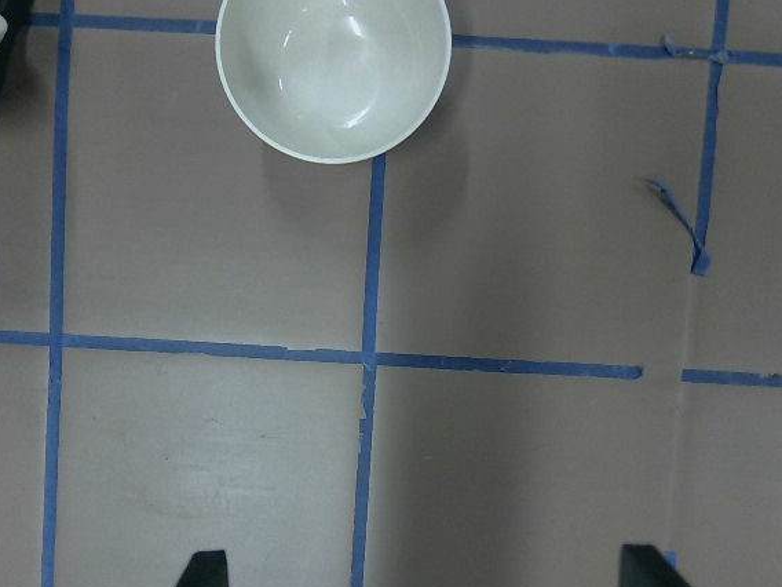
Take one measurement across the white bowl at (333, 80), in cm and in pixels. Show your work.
Actual size: about 14.2 cm
Edges: (222, 81), (444, 81)
Apparent size = 444 - 222 = 222 px
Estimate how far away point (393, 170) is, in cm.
48.2
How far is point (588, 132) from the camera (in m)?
0.48
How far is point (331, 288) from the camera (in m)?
0.49
